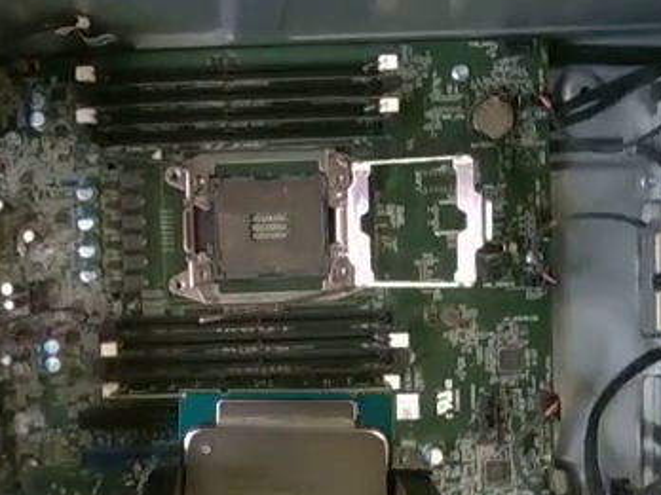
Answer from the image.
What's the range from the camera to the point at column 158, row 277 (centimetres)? Roughly 37.5 centimetres from the viewpoint.
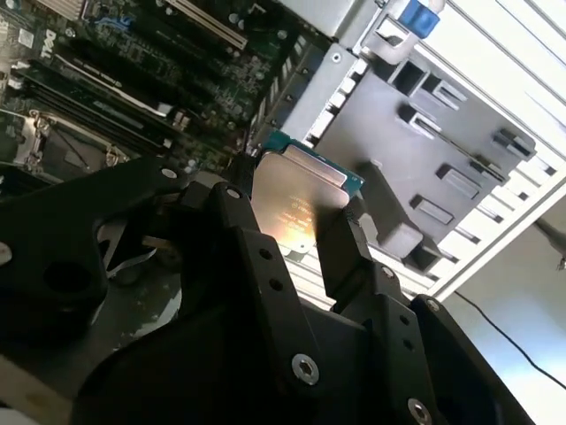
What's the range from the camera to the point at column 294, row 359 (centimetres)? Roughly 6.2 centimetres from the viewpoint.
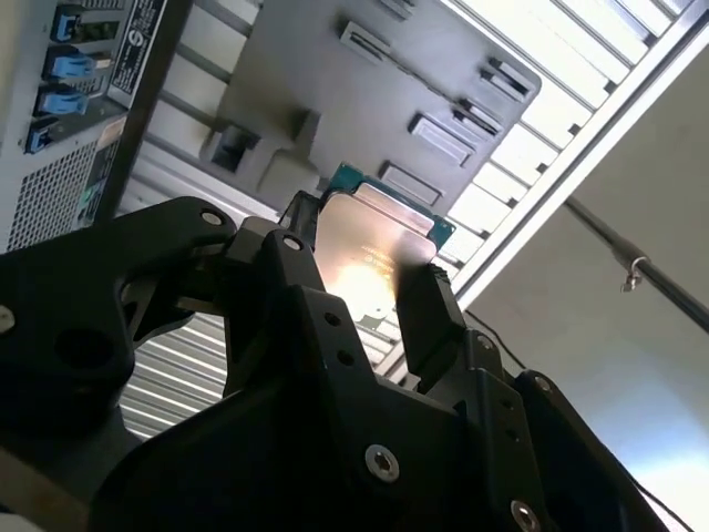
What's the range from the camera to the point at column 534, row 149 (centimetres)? Roughly 38.5 centimetres from the viewpoint.
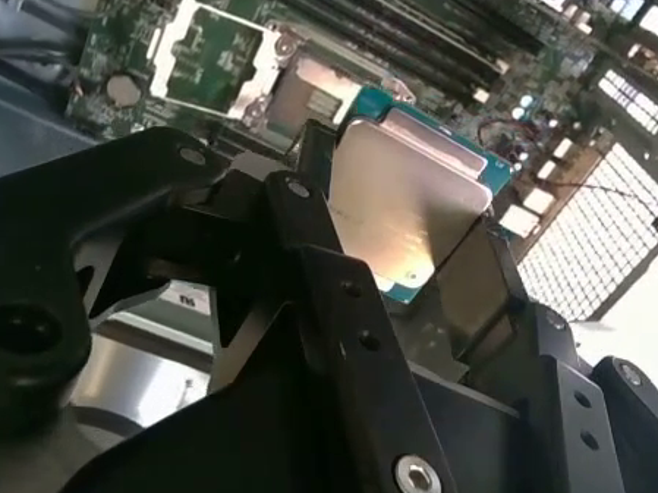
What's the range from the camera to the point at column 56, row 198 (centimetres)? Roughly 8.4 centimetres from the viewpoint.
